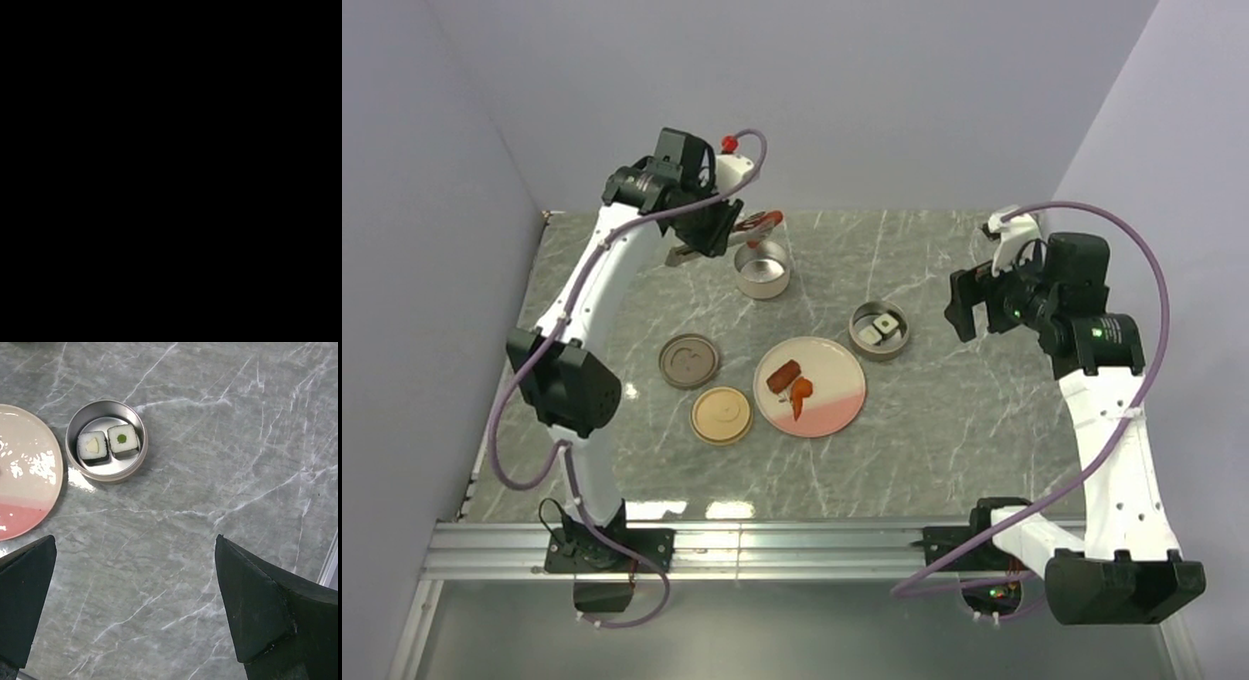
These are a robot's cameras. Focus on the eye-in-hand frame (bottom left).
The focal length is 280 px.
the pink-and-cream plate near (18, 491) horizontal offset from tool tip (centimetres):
left 18
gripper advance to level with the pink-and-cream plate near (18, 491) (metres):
0.20
